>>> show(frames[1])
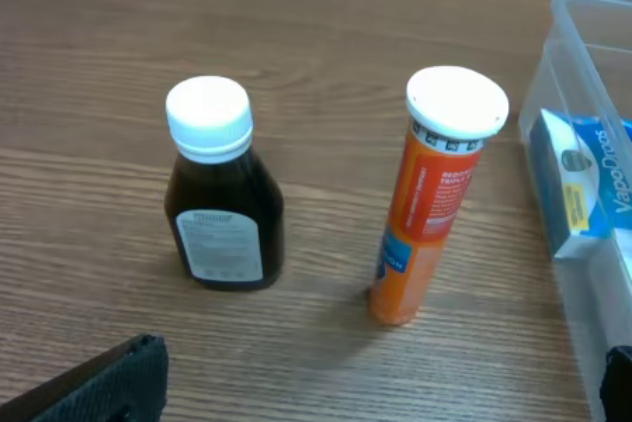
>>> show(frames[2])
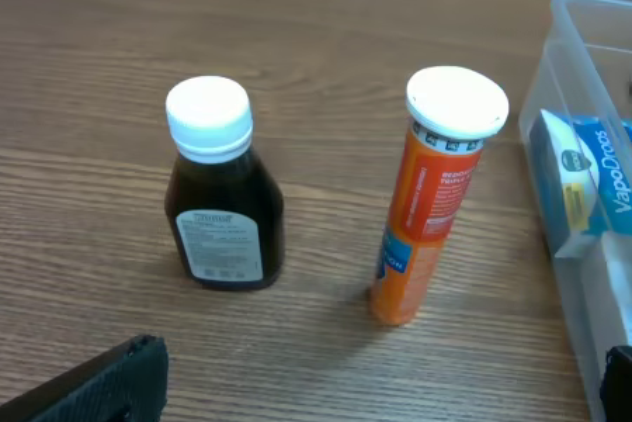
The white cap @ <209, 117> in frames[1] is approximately 29mm in width.
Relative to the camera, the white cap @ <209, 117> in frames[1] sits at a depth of 162mm.
